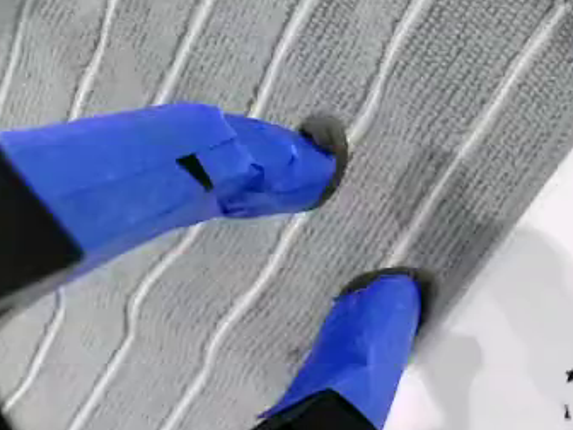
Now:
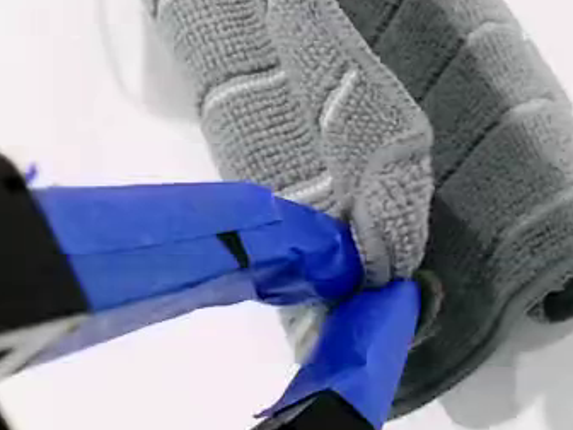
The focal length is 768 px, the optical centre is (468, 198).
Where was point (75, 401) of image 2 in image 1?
out of view
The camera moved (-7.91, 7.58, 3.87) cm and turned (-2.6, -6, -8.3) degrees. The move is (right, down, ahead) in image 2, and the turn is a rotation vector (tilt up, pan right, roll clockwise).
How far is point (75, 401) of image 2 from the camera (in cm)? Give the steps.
In image 1: out of view, so can't triangulate
Estimated depth ≈ 37.4 cm
